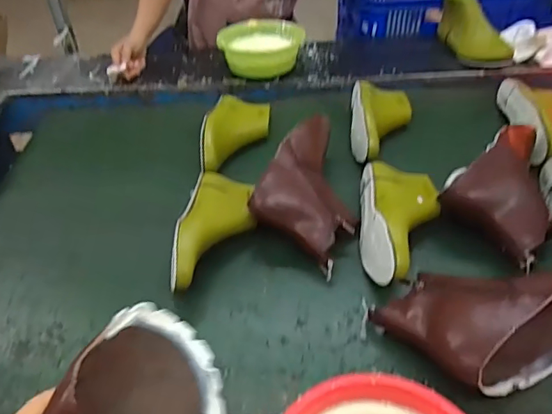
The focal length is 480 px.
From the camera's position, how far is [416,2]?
1.211 m

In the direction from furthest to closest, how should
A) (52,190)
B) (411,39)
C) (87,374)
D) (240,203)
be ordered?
1. (411,39)
2. (52,190)
3. (240,203)
4. (87,374)

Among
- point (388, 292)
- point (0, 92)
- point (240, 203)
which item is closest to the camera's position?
point (388, 292)

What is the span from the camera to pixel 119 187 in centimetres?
81.1

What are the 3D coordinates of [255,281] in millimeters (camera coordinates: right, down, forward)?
(-30, 106, 685)

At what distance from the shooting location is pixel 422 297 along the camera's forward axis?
59.1 centimetres

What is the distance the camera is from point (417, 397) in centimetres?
44.5

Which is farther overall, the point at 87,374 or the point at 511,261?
the point at 511,261

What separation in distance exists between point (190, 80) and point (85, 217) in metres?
0.449

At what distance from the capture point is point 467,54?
3.660 ft

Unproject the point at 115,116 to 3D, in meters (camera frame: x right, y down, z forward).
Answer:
(-0.359, -0.203, 1.059)

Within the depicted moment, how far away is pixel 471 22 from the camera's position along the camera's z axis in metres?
1.104

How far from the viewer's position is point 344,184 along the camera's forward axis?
88.7 cm

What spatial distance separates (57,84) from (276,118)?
1.674 feet

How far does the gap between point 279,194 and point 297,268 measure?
11.1 centimetres

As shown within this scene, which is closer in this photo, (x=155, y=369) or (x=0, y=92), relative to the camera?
(x=155, y=369)

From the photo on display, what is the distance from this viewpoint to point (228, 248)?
28.65 inches

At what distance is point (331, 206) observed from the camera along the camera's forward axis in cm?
71.5

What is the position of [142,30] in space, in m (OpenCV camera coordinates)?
(-0.311, -0.410, 1.108)

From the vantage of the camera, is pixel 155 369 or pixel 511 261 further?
pixel 511 261

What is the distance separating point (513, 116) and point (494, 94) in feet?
0.390

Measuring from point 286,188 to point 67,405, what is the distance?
1.565ft

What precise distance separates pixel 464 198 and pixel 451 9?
2.146 feet
